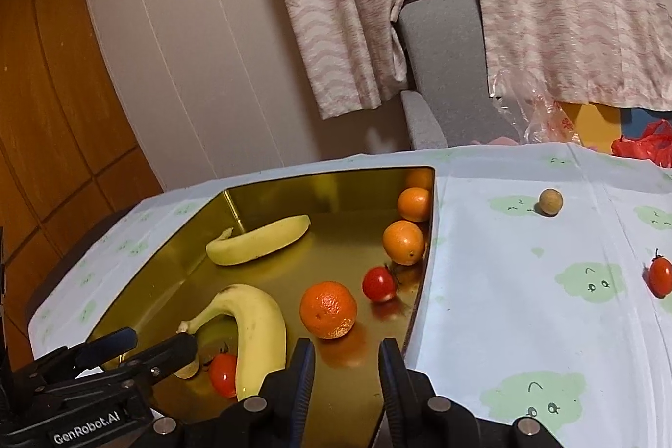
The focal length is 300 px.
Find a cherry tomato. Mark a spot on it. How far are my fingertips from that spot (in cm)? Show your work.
Where the fingertips would meet: at (348, 348), depth ~ 12.9 cm
Cherry tomato: at (378, 286), depth ~ 22.0 cm
Ahead = object depth - fingertip depth = 22.0 - 12.9 = 9.1 cm
Right of the fingertips ~ 2.3 cm
Down from the fingertips ~ -2.2 cm
Straight-line distance = sqrt(ahead**2 + right**2 + down**2) = sqrt(9.1**2 + 2.3**2 + (-2.2)**2) = 9.6 cm
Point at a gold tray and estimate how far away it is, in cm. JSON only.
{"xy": [351, 208], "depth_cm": 34.0}
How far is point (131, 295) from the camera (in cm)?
25.6
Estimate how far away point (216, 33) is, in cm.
93.5
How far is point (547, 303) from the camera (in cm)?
18.4
